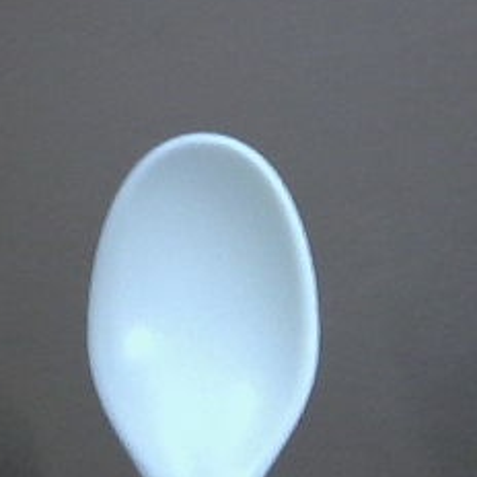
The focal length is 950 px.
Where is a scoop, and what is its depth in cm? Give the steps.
Position in the image: (202, 323)
Edge pixels: (93, 372), (313, 372)
Span in the image = 313 − 93 = 220 px
Actual span ≈ 3.3 cm
Distance = focal length × actual span ÷ span in the image = 950 × 3.3 ÷ 220 = 14.2 cm
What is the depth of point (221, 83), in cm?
22.3
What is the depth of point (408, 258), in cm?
23.5
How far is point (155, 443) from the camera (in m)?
0.137
